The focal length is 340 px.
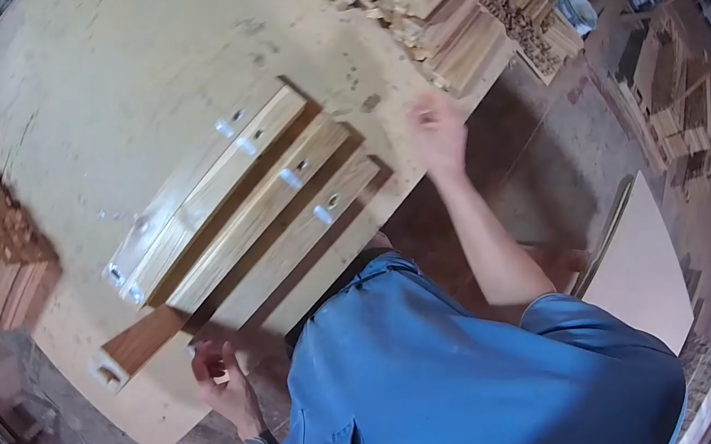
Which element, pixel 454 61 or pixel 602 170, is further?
pixel 602 170

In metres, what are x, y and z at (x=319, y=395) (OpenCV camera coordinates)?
(-0.040, 0.202, 0.349)

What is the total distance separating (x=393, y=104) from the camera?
58.6 cm

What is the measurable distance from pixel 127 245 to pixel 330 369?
1.242 feet

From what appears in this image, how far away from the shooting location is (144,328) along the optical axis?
0.37 metres

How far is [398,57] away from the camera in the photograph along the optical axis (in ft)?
1.91

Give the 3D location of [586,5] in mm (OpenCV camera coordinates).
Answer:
(1522, -1308, 1438)

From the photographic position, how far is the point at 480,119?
5.218 ft

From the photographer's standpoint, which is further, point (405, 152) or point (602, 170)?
point (602, 170)

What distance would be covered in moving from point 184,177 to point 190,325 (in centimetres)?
26.5

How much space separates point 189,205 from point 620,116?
2.74 meters

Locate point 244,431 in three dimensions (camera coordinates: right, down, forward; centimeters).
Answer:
(-15.4, 31.0, 39.9)

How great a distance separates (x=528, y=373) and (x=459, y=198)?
26.5 cm

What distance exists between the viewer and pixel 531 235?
1.65 metres

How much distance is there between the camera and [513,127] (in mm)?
1641

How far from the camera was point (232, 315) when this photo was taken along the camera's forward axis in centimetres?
50.7

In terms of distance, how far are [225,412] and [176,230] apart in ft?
0.95

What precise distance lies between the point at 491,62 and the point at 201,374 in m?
0.78

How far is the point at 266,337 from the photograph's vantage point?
21.83 inches

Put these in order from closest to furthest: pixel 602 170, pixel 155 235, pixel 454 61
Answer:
pixel 155 235 < pixel 454 61 < pixel 602 170

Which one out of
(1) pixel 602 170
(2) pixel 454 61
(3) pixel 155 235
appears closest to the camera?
(3) pixel 155 235

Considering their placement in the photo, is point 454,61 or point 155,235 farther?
point 454,61

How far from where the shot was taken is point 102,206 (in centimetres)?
48.5
